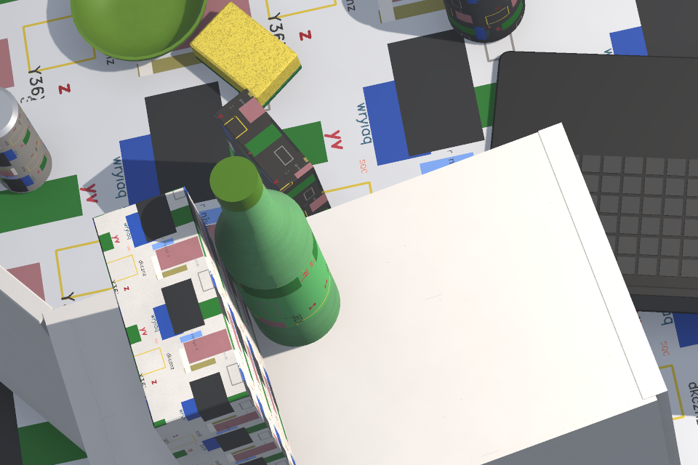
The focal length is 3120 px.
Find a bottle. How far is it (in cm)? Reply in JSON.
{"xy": [273, 256], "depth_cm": 195.8}
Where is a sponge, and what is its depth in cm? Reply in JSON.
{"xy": [246, 54], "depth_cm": 285.4}
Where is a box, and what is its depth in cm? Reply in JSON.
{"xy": [190, 336], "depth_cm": 189.6}
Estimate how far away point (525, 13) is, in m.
2.862
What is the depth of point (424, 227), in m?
2.115
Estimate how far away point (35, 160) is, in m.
2.829
